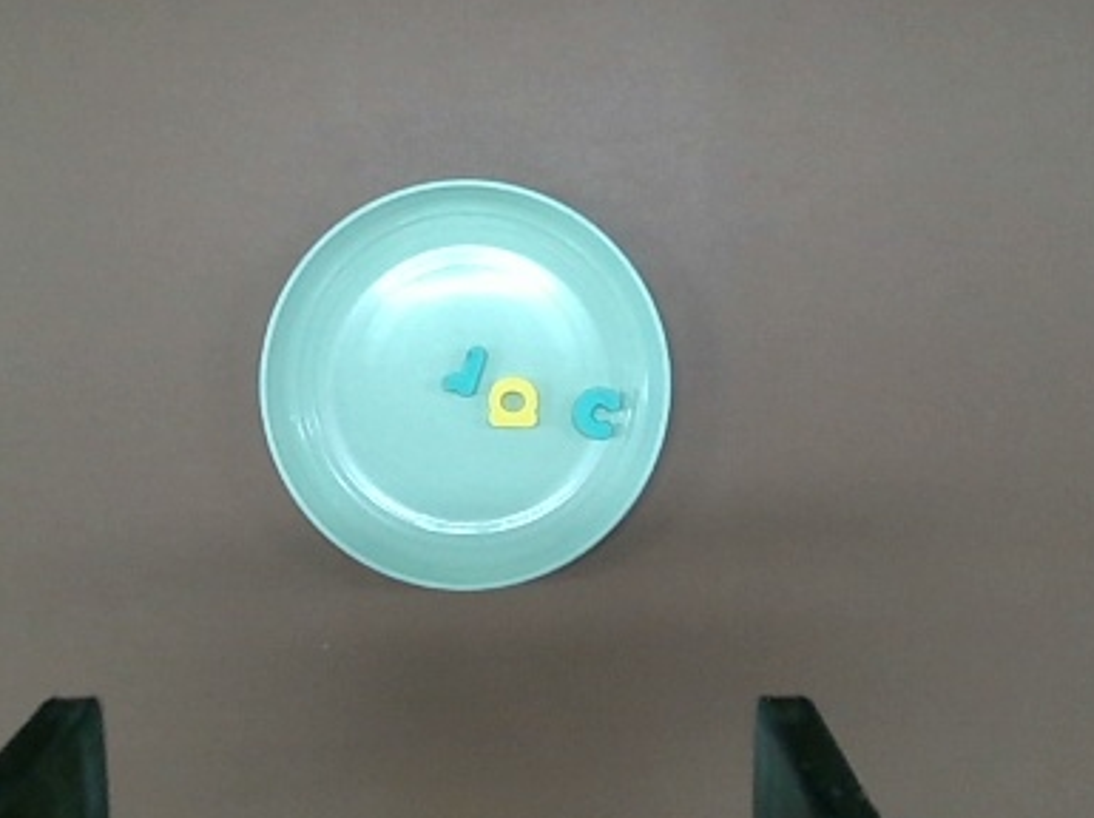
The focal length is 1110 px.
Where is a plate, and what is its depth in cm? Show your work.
Position in the image: (467, 362)
Edge pixels: (321, 241), (610, 530)
Apparent size = √((610 − 321)² + (530 − 241)²) = 409 px
Real size ≈ 19.7 cm
Depth = focal length × real size / apparent size = 1110 × 19.7 / 409 = 53.5 cm
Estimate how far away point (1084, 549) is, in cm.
54.2
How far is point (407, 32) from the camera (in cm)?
55.8
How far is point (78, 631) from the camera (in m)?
0.558
